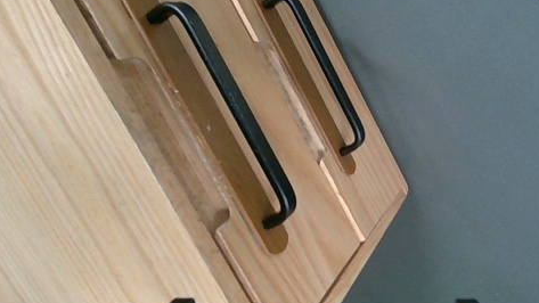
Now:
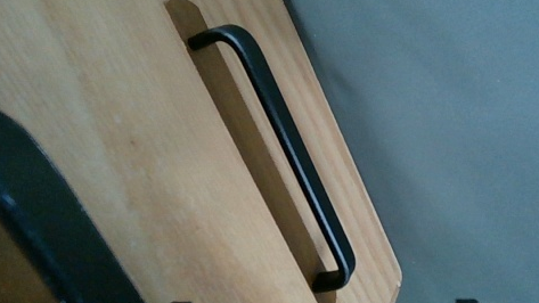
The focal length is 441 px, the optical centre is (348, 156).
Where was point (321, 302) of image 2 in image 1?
[343, 163]
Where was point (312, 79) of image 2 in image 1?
[333, 45]
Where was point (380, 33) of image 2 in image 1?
[374, 10]
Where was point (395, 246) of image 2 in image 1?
[401, 166]
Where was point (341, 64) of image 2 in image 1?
[351, 35]
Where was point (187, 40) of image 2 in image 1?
[261, 3]
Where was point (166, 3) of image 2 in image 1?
out of view
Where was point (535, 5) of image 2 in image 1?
out of view
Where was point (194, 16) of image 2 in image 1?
out of view
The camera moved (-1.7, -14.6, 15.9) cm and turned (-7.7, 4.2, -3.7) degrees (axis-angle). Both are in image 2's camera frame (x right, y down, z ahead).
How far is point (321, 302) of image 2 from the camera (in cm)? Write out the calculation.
In image 1: (343, 163)
Lens distortion: small
Without the rotation = (343, 163) rotated by (7.7, -4.2, 3.7) degrees = (312, 102)
Disparity in y = 102 - 302 = -200 px
Pixels from centre = 102 - 156 = -54 px
Depth = (focal length × move down - pixels from centre × move ahead) / disparity = (441 × (-14.6) - (-54) × 15.9) / (-200) = (-6438.6 - (-858.6)) / (-200) = -5580 / (-200) = 27.9 cm
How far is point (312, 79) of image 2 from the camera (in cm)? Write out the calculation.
In image 1: (333, 45)
Lens distortion: small
Without the rotation = (333, 45) rotated by (7.7, -4.2, 3.7) degrees = (309, -23)
Disparity in y = -23 - 79 = -102 px
Pixels from centre = -23 - 156 = -179 px
Depth = (focal length × move down - pixels from centre × move ahead) / disparity = (441 × (-14.6) - (-179) × 15.9) / (-102) = (-6438.6 - (-2846.1)) / (-102) = -3592.5 / (-102) = 35.2 cm
